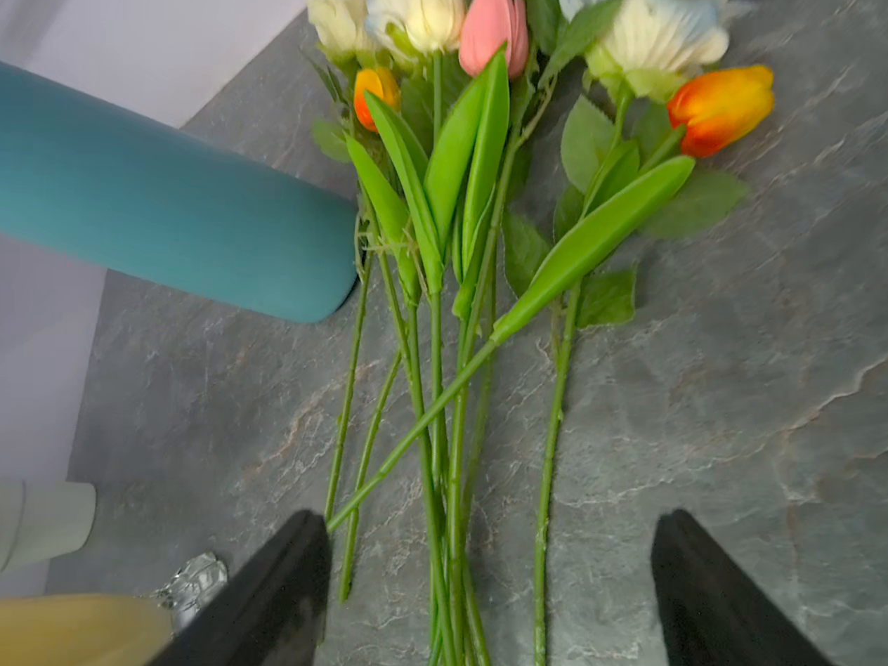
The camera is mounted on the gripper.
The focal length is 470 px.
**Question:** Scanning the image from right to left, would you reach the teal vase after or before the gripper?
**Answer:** after

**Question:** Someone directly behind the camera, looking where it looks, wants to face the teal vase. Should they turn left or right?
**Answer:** left

